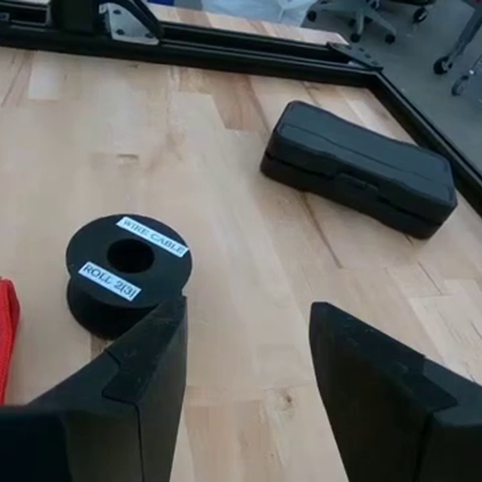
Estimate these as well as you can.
viewer distance to the labelled spool at (127, 273): 23 centimetres
the labelled spool at (127, 273) / the black case at (358, 169) distance: 21 centimetres
the black case at (358, 169) maximum length: 15 centimetres
